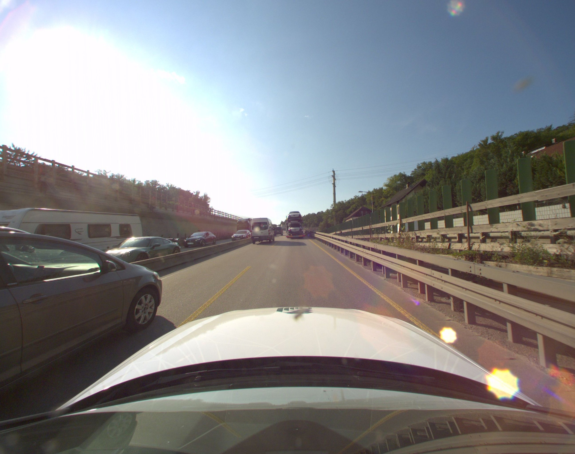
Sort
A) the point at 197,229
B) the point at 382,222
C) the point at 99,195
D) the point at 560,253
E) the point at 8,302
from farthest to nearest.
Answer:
the point at 197,229 > the point at 99,195 > the point at 382,222 > the point at 560,253 > the point at 8,302

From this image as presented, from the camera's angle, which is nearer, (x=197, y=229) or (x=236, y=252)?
(x=236, y=252)

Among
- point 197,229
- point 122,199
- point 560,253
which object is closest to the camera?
point 560,253

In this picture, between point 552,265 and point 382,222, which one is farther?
point 382,222

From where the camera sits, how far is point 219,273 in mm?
7490

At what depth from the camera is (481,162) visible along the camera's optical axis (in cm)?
1369

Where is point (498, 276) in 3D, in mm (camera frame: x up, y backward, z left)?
(-681, -2891, -2779)

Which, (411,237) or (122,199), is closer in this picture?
(411,237)

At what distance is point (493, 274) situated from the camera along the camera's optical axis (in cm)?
297

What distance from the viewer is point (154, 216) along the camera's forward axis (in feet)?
81.7

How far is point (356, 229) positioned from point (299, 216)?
15852mm

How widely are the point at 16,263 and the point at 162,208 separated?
87.3 ft

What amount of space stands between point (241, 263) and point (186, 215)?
25.8m

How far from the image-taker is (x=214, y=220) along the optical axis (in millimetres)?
43178

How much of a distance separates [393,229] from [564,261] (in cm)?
627

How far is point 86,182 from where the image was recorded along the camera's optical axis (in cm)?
1579

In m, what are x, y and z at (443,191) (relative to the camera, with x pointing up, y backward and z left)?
(0.91, -5.87, -4.15)

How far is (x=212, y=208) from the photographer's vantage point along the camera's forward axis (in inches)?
1625

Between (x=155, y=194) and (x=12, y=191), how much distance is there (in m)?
12.0

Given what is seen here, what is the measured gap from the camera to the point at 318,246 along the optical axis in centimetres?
1608

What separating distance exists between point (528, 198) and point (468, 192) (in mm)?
1832

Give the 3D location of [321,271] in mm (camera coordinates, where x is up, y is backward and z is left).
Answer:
(-1537, -7317, -1013)

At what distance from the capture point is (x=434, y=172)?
26.5 meters
